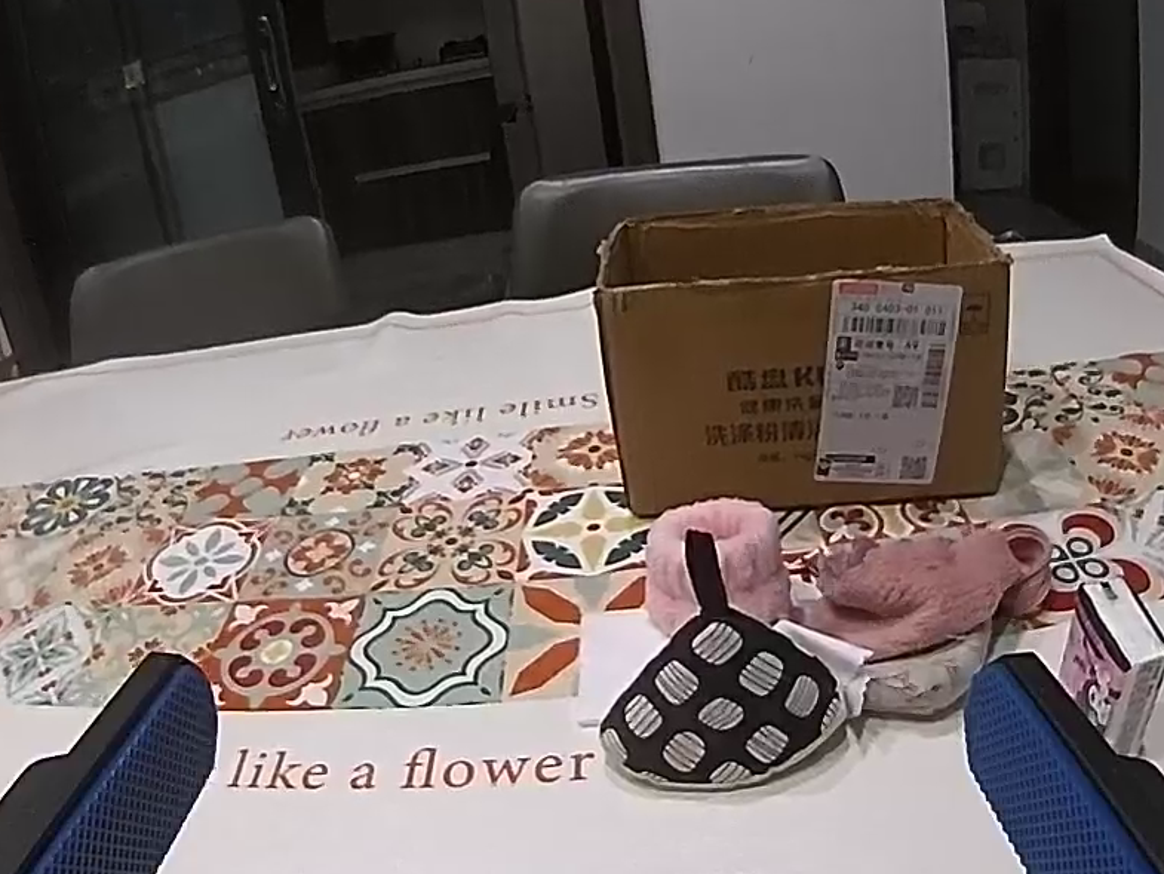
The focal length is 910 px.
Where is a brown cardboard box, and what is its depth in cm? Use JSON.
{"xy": [719, 352], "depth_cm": 50.1}
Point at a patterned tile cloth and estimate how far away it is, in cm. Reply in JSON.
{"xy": [448, 567], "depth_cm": 54.5}
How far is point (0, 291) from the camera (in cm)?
182.2
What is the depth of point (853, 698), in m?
0.371
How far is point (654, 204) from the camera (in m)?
0.973
